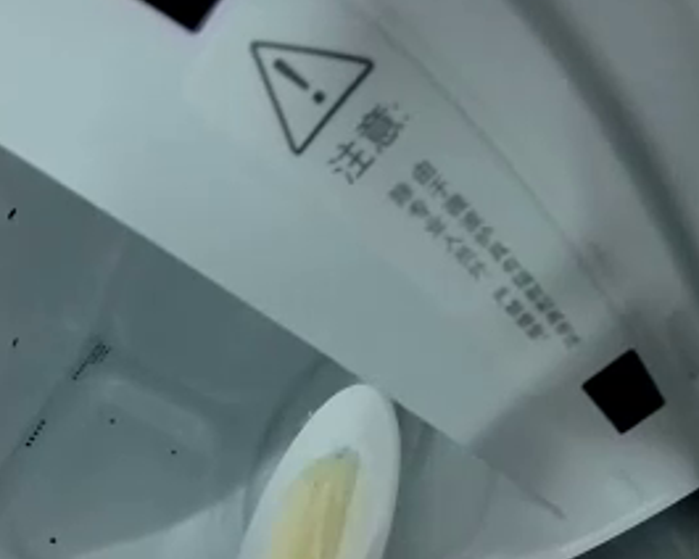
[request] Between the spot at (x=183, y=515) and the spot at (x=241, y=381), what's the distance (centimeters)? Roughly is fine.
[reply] 14 cm
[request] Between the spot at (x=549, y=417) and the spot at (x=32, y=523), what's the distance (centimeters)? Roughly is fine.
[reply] 32 cm
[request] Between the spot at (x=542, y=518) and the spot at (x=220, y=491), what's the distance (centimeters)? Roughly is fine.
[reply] 31 cm
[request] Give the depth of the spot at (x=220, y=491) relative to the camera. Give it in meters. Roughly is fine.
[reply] 0.32 m
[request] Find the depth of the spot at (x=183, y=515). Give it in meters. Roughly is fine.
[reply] 0.30 m
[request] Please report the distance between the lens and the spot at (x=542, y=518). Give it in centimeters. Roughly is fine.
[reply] 10 cm
